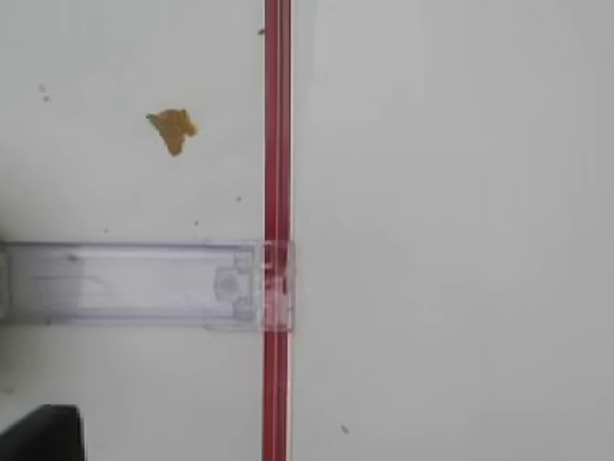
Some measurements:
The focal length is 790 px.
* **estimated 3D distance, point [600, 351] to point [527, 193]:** 3 in
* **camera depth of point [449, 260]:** 13 in
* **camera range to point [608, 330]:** 13 in
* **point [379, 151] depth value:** 13 in
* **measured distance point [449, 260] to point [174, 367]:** 5 in
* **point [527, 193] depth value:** 13 in
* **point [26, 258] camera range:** 13 in
